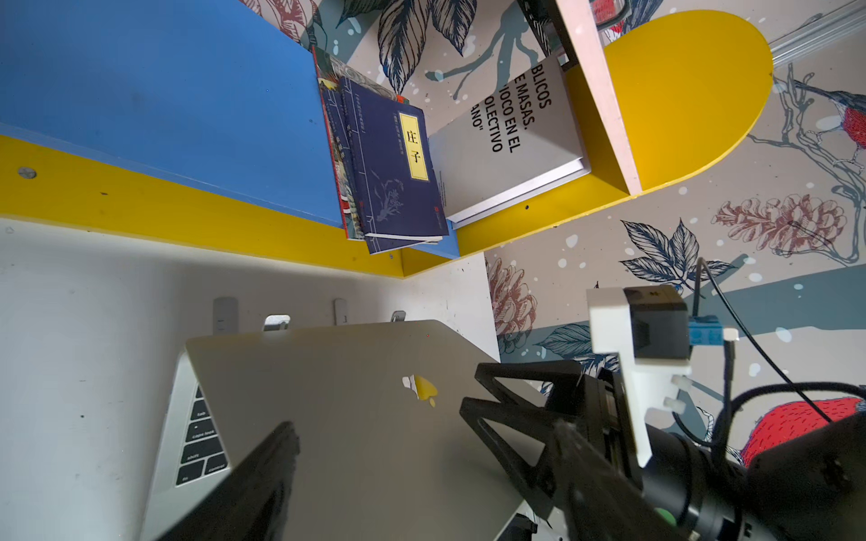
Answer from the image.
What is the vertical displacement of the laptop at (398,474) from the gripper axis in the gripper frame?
down by 101 mm

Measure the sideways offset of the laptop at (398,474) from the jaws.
left by 18 mm

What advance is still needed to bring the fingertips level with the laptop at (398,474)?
~48 mm

